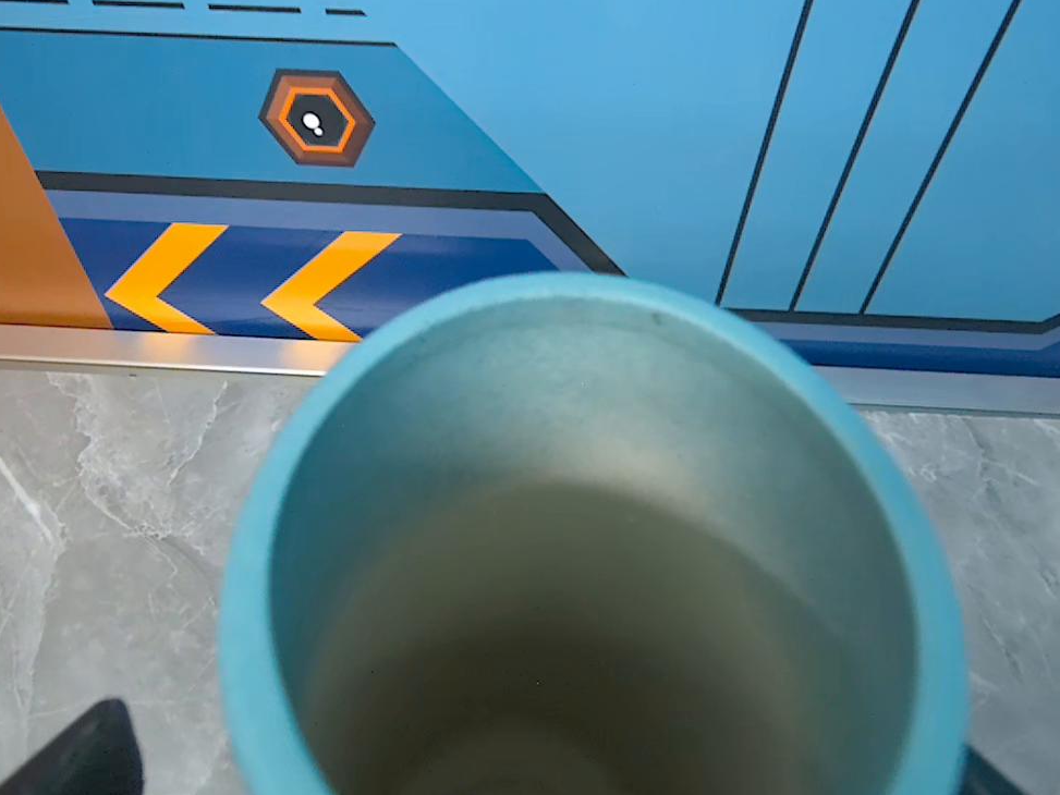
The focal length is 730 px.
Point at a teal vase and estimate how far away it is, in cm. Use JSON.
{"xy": [592, 294], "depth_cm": 8.8}
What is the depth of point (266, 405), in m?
0.347
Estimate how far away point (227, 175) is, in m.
0.330
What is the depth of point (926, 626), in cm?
6.8
